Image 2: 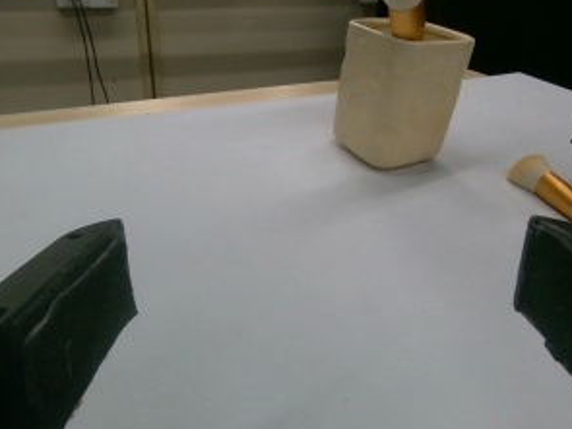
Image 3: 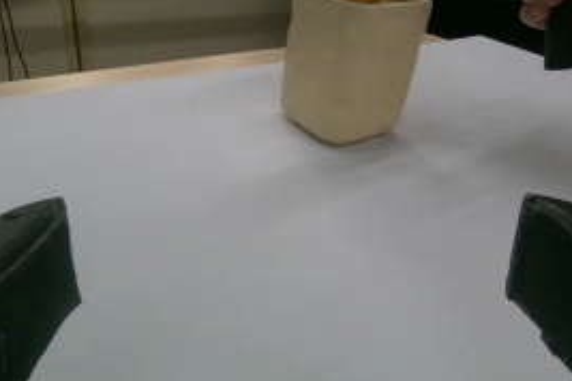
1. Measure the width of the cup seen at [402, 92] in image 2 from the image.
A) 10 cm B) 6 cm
A) 10 cm
